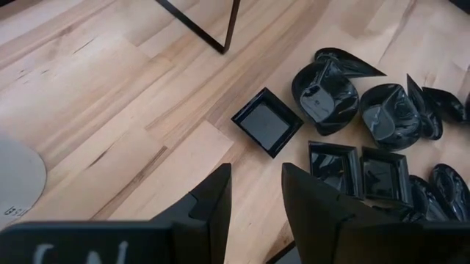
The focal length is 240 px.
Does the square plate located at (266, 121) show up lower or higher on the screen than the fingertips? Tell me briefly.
In the frame, the square plate located at (266, 121) appears higher than the fingertips.

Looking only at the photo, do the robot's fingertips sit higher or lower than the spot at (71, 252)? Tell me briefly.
In the photo, the robot's fingertips appear higher than the spot at (71, 252).

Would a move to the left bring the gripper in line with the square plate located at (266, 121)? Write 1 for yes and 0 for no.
0

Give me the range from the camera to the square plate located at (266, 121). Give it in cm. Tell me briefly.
Somewhere near 27.3 cm.

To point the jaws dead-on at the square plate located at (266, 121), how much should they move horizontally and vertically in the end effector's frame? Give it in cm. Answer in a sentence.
It's 2.4 cm right and 2.4 cm down in the gripper's frame.

